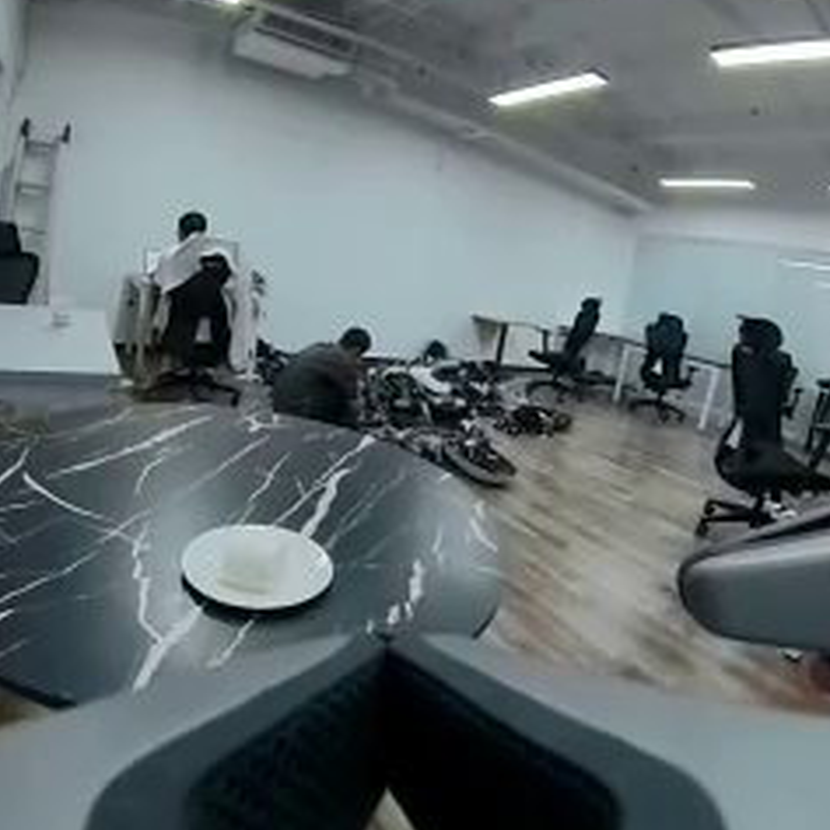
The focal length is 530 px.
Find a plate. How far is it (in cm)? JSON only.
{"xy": [215, 579], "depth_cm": 48.2}
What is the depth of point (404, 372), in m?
4.58
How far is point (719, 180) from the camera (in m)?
5.90
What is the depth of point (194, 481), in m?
0.71
